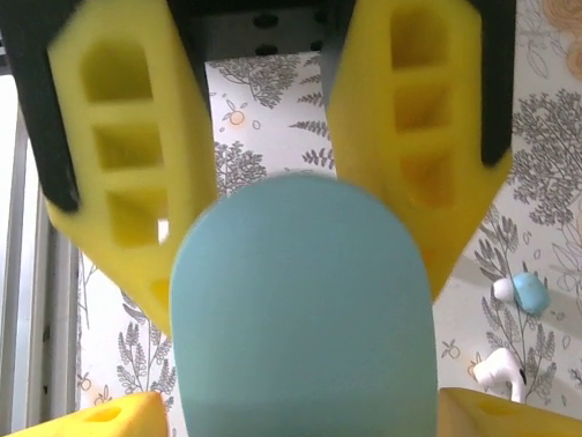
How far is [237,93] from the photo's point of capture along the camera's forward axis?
292 mm

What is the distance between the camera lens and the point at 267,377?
0.065m

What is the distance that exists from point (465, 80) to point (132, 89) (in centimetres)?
5.8

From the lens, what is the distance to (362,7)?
74 mm

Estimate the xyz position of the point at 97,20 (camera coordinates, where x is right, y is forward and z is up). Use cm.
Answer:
(-3.0, 7.1, 3.0)

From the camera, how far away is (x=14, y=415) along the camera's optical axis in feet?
0.803

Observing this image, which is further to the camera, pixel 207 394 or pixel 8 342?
pixel 8 342

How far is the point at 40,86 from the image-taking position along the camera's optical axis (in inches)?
2.82

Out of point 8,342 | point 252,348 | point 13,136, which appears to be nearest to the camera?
point 252,348

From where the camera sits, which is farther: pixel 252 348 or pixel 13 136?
pixel 13 136

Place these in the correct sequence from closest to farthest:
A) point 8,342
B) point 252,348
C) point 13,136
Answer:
point 252,348 < point 8,342 < point 13,136

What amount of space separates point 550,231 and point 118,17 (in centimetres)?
24.7

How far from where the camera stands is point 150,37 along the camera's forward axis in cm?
7.2

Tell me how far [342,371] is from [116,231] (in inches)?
1.76

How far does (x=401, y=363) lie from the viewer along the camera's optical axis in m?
0.066

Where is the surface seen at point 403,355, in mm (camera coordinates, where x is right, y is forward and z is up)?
(17, 66, -21)

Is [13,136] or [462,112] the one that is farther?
[13,136]

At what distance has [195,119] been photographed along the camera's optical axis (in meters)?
0.085

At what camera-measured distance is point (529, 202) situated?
252 millimetres

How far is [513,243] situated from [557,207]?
3.3 cm

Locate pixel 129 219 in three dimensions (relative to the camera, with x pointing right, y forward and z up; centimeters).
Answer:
(-2.9, 8.2, 0.0)

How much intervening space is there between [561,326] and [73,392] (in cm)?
26.7

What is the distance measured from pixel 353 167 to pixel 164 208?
4.1 cm
